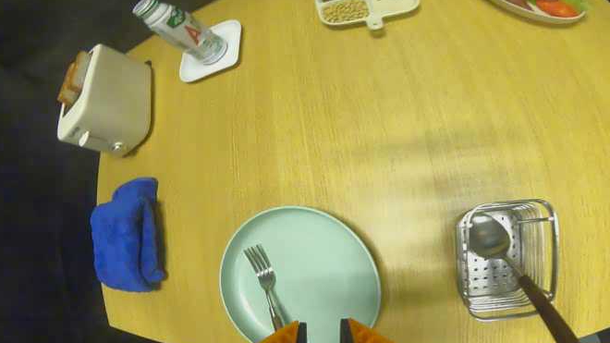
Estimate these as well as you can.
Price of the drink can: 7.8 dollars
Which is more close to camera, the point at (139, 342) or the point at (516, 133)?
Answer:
The point at (516, 133)
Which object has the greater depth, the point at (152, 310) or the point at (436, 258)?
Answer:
The point at (152, 310)
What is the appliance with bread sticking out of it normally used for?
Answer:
It is normally used for toasting slices of bread.
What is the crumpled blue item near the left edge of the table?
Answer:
A blue cloth or towel
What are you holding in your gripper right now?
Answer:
Nothing
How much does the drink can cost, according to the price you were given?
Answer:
The drink can costs 7.8 dollars.
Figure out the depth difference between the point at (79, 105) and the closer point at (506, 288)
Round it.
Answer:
About 0.13m
